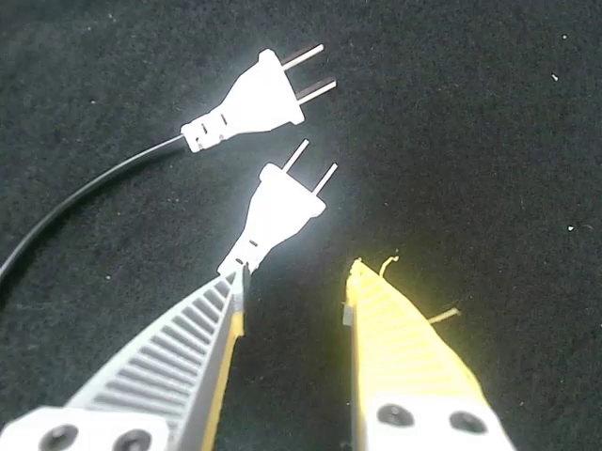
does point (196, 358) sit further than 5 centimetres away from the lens Yes
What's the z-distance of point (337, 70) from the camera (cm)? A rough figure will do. I'd say 16 centimetres.
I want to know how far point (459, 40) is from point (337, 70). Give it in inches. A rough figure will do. My estimate is 2 inches.
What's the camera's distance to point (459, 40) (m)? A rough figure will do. The camera is 0.18 metres from point (459, 40).
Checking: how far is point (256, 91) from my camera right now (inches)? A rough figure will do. 5 inches or so.
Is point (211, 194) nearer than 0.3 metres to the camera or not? Yes
